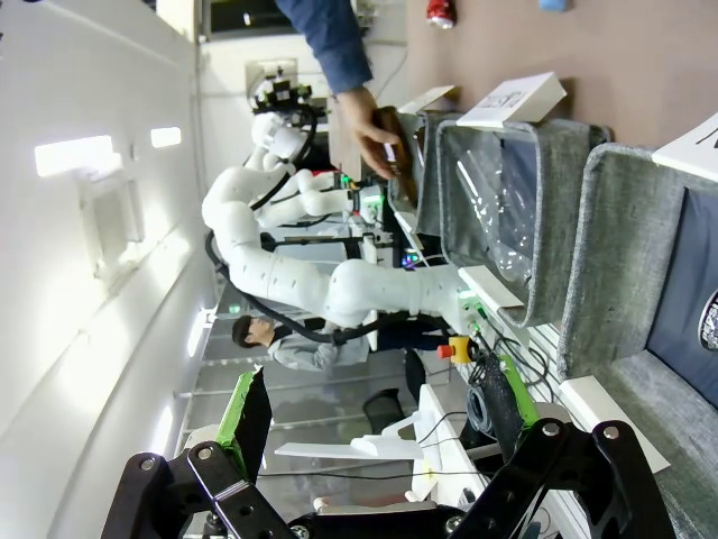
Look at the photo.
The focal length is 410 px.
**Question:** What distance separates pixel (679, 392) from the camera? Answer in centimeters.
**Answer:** 27.4 centimeters

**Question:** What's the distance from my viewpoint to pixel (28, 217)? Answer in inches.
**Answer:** 66.2 inches

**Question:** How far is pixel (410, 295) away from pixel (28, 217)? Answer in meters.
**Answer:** 2.092 meters

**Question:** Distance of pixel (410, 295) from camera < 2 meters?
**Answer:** Yes

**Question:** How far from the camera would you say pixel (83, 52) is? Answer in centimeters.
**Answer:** 212.7 centimeters

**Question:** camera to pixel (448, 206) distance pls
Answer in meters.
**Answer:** 0.642 meters

